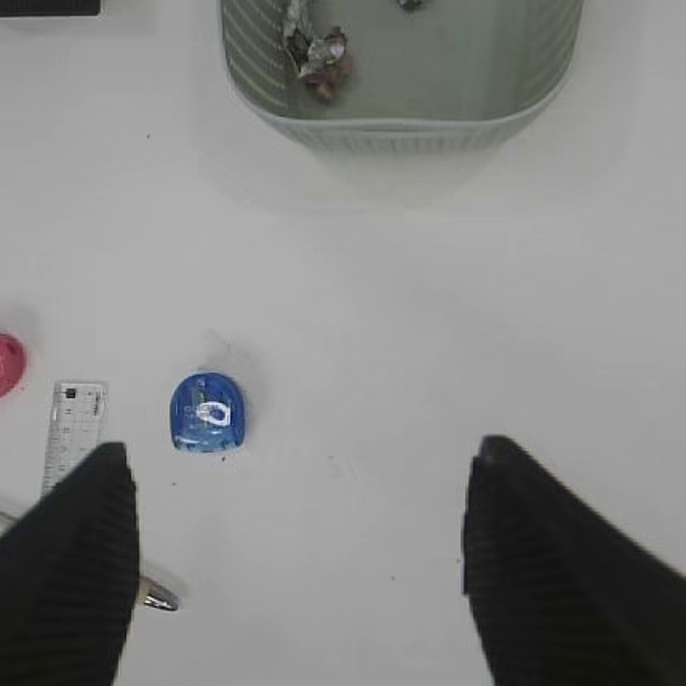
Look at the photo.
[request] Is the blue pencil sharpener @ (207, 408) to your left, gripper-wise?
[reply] yes
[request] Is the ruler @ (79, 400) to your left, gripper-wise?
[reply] yes
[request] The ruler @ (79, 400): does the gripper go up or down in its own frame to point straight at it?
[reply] The gripper should go down.
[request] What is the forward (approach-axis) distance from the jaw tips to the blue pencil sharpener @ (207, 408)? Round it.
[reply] The blue pencil sharpener @ (207, 408): 24cm.
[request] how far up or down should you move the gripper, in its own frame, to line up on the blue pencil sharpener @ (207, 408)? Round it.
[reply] Go 14cm down.
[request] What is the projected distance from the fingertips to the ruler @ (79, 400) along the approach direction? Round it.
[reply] 27cm ahead.
